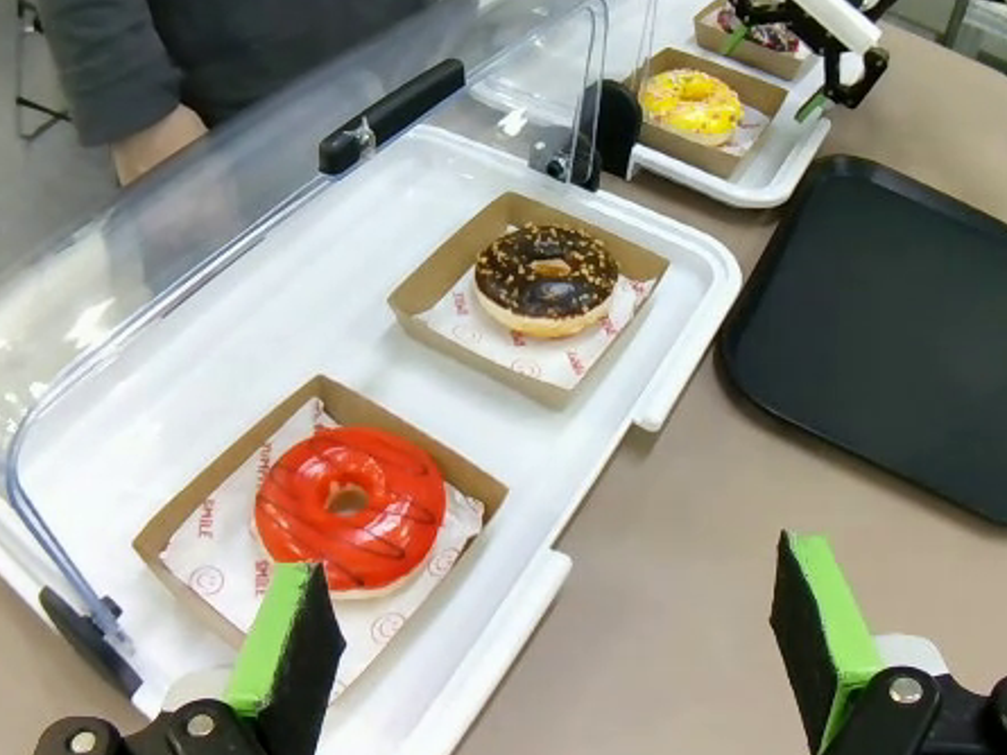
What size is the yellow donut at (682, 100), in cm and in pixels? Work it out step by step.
Actual size: about 9.1 cm
Edge pixels: (645, 84), (739, 123)
Size in the image = sqrt((739 - 645)^2 + (123 - 84)^2) = 102 px
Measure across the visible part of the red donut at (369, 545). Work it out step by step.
Actual size: about 8.9 cm
Edge pixels: (272, 467), (430, 546)
Size in the image = sqrt((430 - 272)^2 + (546 - 467)^2) = 177 px
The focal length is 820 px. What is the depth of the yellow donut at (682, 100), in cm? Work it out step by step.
Depth = focal length * actual size / size in the image = 820 * 9.1 / 102 = 73.2 cm
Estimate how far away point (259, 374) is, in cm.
48.1
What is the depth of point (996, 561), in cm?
42.6
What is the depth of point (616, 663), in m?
0.379
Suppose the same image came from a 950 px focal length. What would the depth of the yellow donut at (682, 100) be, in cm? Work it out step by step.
Depth = focal length * actual size / size in the image = 950 * 9.1 / 102 = 84.8 cm
